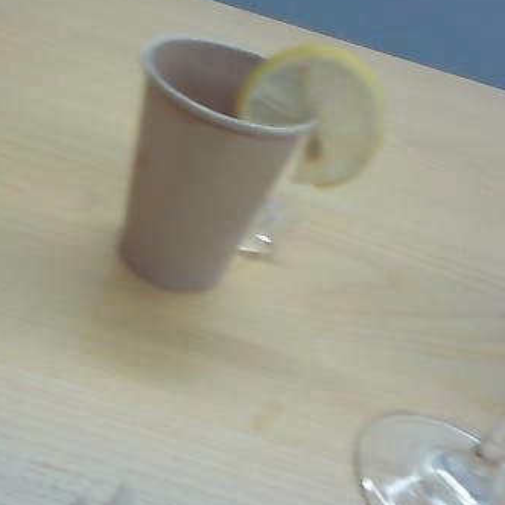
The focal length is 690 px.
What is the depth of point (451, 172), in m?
0.497
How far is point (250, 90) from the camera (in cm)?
27.3
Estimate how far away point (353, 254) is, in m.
0.380
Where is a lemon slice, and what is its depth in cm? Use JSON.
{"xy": [317, 82], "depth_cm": 26.9}
